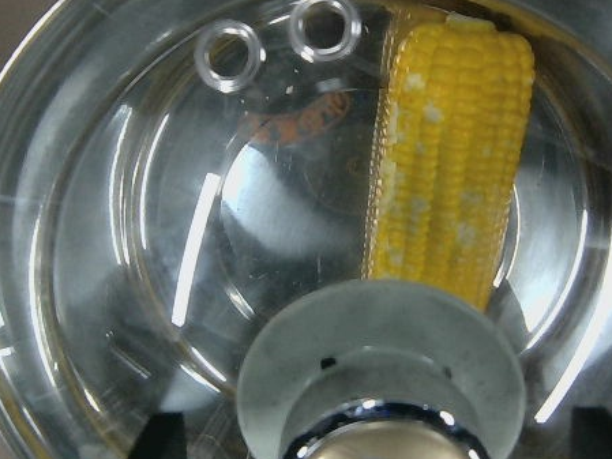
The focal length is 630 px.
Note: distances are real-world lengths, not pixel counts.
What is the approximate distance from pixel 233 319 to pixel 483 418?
161 mm

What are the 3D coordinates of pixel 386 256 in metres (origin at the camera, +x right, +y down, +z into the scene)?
(0.029, 0.010, 0.230)

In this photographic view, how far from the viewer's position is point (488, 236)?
0.716 feet

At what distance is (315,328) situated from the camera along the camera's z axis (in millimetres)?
151

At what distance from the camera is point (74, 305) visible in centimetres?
22.2

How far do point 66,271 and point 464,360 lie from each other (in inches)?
5.25

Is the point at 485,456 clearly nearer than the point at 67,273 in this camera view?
Yes

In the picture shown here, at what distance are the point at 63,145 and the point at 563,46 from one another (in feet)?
0.476

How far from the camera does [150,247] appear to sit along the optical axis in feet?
0.879

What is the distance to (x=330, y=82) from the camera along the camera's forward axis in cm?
25.6

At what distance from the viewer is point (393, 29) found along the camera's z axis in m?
0.215

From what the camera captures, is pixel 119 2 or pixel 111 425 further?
pixel 111 425

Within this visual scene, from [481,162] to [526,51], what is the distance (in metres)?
0.039

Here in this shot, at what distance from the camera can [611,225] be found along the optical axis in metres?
0.238

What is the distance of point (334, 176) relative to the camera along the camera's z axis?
0.925ft

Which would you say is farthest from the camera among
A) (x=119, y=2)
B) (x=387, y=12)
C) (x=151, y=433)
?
(x=387, y=12)

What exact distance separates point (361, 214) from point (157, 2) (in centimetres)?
15.1

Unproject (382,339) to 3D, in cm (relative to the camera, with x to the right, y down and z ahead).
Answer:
(1.8, 2.6, 14.9)

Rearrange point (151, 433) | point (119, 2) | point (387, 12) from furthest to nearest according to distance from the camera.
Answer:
point (387, 12) → point (119, 2) → point (151, 433)

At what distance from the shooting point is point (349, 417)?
13.2 cm

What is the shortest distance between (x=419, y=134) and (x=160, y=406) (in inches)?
5.84

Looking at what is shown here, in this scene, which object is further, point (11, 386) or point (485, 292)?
point (485, 292)

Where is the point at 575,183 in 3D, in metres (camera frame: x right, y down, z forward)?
(0.107, -0.018, 0.247)
